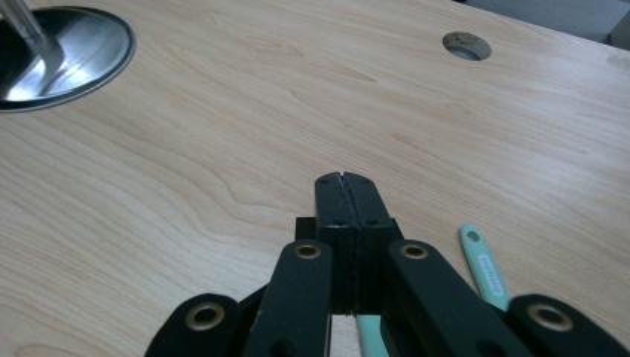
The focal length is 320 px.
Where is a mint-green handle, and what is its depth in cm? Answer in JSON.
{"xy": [492, 290], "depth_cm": 17.7}
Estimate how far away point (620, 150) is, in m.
0.255
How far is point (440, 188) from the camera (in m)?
0.223
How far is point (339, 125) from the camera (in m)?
0.251
